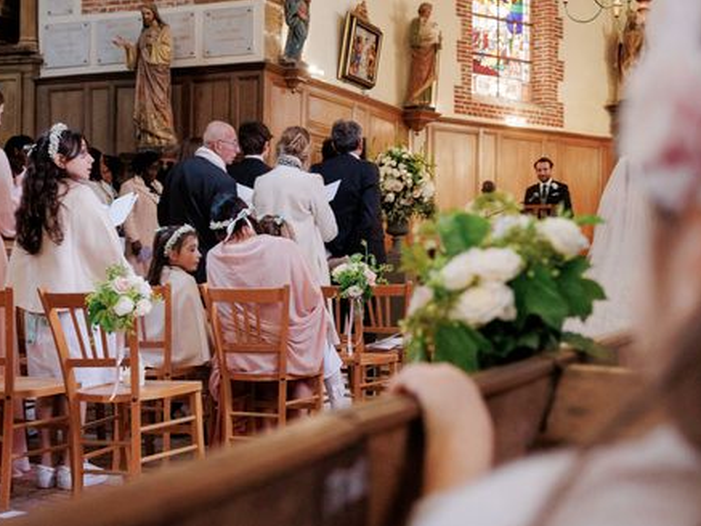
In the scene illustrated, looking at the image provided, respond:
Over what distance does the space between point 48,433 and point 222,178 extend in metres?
2.23

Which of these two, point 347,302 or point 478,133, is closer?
point 347,302

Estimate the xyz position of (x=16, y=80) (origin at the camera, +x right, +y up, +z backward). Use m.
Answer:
(-3.33, 1.82, -10.68)

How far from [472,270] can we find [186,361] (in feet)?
12.9

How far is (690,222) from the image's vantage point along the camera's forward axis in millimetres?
799

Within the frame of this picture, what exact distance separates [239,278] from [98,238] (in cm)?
76

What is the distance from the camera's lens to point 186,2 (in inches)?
387

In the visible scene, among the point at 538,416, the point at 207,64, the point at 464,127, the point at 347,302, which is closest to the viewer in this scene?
the point at 538,416

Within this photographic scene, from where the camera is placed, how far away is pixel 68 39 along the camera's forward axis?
10.5 meters

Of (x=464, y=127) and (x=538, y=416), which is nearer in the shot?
(x=538, y=416)

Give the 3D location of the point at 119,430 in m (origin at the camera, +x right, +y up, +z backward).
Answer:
(-1.11, -0.80, -5.11)

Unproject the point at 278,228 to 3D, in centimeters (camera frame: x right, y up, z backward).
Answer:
(-43, 20, -624)

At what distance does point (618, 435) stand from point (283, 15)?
9333 mm

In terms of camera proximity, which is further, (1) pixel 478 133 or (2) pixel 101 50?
(1) pixel 478 133

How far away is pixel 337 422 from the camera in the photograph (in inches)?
53.9

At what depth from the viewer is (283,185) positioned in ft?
23.9

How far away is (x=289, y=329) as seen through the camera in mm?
5414

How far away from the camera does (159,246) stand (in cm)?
601

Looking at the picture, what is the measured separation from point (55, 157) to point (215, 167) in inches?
73.1

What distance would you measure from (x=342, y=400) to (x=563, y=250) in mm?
4071

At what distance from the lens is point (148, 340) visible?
5.79m

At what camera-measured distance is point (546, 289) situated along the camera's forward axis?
217cm

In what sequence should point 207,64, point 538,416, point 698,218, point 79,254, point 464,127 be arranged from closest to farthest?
point 698,218
point 538,416
point 79,254
point 207,64
point 464,127
